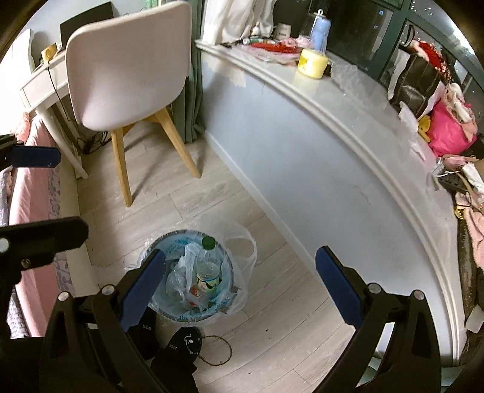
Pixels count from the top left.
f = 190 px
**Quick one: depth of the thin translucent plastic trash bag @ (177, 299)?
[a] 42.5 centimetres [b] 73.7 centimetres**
a

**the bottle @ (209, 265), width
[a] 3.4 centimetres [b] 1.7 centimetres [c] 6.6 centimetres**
c

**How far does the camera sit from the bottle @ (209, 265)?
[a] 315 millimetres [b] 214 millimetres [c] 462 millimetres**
c

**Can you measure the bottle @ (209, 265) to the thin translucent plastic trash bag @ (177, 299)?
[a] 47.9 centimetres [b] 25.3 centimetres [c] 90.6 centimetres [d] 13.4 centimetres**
d

